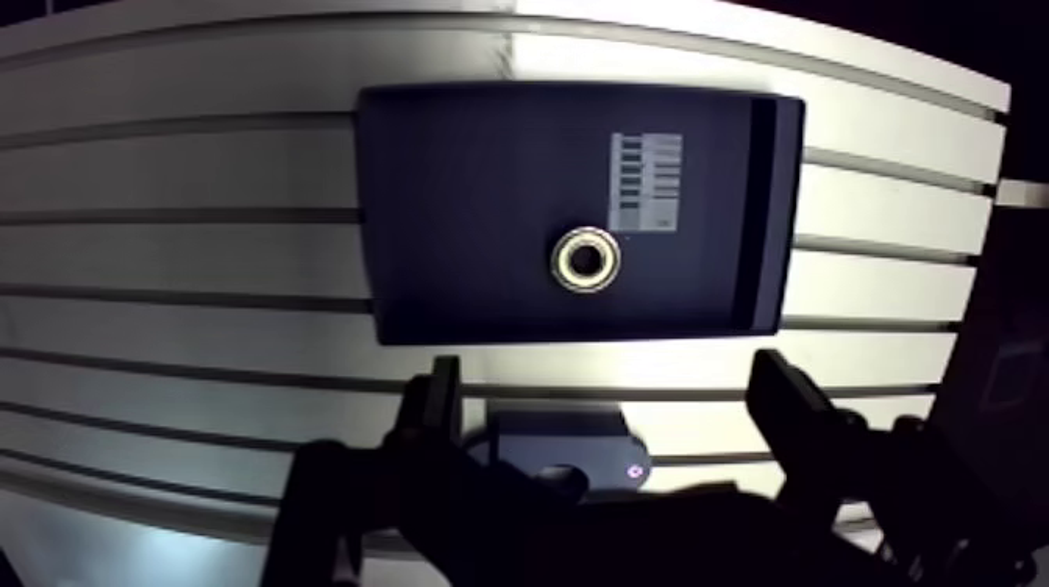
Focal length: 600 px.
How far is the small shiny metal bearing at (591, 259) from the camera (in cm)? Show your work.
Actual size ≈ 3.4 cm
Endpoints: (551, 259), (620, 259)
Apparent size = 620 − 551 = 69 px
Distance from the camera = focal length × actual size ÷ apparent size = 600 × 3.4 ÷ 69 = 29.6 cm
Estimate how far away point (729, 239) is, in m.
0.30
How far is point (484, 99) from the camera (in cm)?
27.3
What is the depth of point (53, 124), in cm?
26.8
